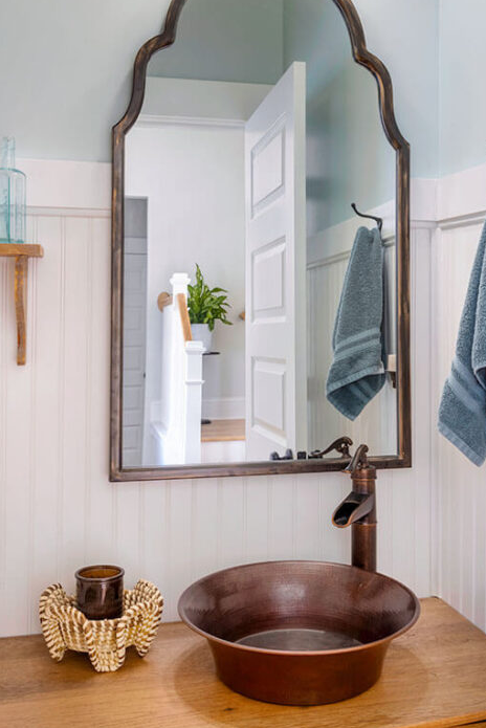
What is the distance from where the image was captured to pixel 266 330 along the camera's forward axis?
161 cm

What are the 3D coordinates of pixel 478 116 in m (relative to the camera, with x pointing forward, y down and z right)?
(1.53, -0.50, 0.47)

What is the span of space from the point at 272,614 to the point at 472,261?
785 mm

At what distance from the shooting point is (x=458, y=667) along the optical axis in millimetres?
1402

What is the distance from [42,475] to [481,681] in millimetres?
890

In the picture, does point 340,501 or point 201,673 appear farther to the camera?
point 340,501

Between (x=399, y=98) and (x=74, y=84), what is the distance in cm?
70

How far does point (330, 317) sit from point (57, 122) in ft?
2.23

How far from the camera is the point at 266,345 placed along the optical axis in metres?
1.61

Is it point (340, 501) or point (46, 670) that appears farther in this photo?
point (340, 501)

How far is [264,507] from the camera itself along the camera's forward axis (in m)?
1.69

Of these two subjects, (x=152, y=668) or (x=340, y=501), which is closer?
(x=152, y=668)

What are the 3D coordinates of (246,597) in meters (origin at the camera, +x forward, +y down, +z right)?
(1.52, 0.43, 0.01)

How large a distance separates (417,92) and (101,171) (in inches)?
28.3

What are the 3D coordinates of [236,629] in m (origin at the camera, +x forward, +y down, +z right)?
(1.48, 0.48, -0.01)

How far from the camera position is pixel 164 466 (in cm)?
162

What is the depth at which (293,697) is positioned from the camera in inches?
50.0

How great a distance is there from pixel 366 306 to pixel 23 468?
2.52ft

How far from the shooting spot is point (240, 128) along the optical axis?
1.58 metres

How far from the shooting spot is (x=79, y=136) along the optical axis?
1.57 m

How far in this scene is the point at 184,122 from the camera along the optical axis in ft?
5.14
